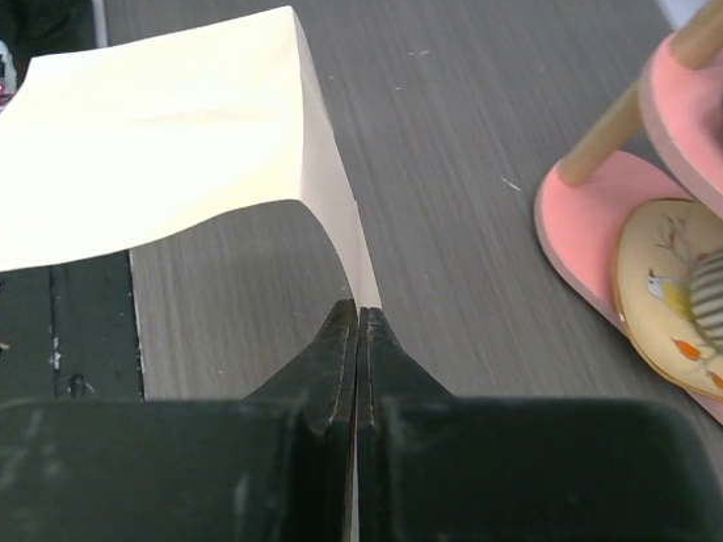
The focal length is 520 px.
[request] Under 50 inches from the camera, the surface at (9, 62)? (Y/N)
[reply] Y
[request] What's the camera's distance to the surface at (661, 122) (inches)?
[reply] 13.1 inches
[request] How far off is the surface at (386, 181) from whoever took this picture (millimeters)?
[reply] 505 millimeters
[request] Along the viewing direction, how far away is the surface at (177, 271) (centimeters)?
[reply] 43.6 centimeters
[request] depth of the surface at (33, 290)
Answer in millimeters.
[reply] 406 millimeters
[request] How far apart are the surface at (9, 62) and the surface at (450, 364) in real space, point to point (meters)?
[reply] 0.499 meters
